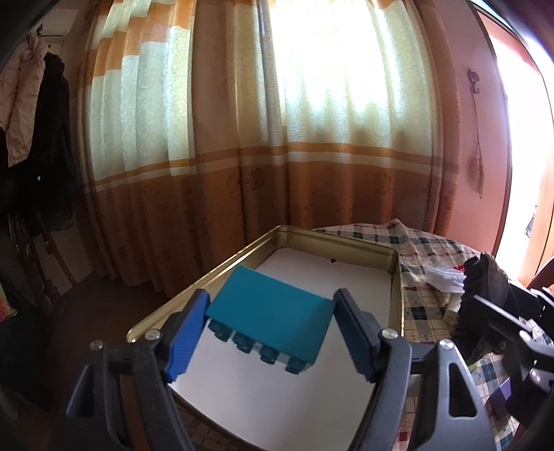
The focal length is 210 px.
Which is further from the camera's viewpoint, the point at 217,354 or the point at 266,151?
the point at 266,151

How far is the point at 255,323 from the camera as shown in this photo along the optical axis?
0.100 m

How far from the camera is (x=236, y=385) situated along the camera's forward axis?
5.68 inches

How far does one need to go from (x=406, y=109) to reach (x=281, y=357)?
822mm

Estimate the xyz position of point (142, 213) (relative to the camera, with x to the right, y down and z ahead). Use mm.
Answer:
(-631, -120, 905)

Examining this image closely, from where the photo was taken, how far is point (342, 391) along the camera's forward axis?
133 millimetres

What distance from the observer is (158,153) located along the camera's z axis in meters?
0.783

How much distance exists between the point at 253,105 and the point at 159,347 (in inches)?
29.61

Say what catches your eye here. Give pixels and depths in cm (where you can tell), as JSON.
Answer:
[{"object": "shallow gold-rimmed metal tin", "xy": [396, 274]}, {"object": "smooth teal plastic building block", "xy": [268, 317], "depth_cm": 10.2}]

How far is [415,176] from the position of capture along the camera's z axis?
0.576 meters

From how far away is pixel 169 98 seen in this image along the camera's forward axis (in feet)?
2.123

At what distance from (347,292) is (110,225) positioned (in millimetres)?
1340

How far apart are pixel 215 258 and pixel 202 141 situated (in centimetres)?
41.5

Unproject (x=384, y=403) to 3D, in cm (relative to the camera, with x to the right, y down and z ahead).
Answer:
(3.3, 4.8, 4.1)

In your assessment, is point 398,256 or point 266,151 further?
point 266,151

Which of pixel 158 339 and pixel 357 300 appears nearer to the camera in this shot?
pixel 158 339

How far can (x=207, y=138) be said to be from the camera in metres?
0.608

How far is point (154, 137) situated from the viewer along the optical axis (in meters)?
0.757
